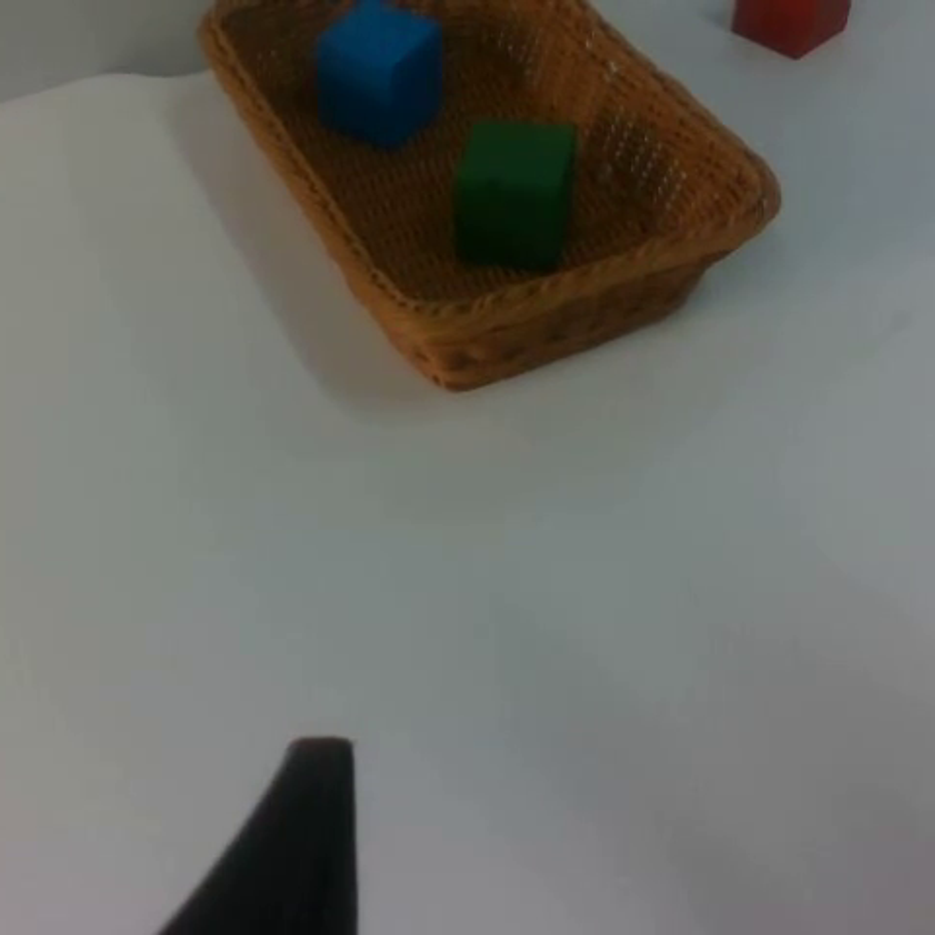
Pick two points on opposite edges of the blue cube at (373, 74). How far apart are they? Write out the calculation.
Real span ≈ 6.7 cm
Edges: (318, 74), (441, 74)
Apparent span = 441 - 318 = 123 px
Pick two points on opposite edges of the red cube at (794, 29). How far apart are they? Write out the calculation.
Real span ≈ 6.6 cm
Edges: (733, 29), (844, 29)
Apparent span = 844 - 733 = 111 px
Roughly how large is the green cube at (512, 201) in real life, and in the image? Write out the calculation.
Real span ≈ 6.6 cm
Edges: (508, 266), (517, 124)
Apparent span = sqrt((517 - 508)^2 + (266 - 124)^2) = 142 px
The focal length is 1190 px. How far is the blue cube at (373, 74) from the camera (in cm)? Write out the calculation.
Depth = focal length * real span / apparent span = 1190 * 6.7 / 123 = 64.8 cm
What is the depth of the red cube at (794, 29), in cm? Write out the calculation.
Depth = focal length * real span / apparent span = 1190 * 6.6 / 111 = 70.8 cm
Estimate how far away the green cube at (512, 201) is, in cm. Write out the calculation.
Depth = focal length * real span / apparent span = 1190 * 6.6 / 142 = 55.3 cm
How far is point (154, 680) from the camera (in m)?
0.455
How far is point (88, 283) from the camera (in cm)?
60.3
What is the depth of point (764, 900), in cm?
39.5
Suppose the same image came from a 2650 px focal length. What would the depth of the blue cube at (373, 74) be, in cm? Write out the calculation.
Depth = focal length * real span / apparent span = 2650 * 6.7 / 123 = 144.3 cm
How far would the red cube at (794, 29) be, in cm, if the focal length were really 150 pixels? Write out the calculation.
Depth = focal length * real span / apparent span = 150 * 6.6 / 111 = 8.9 cm
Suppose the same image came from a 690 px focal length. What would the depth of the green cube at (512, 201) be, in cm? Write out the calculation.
Depth = focal length * real span / apparent span = 690 * 6.6 / 142 = 32.1 cm
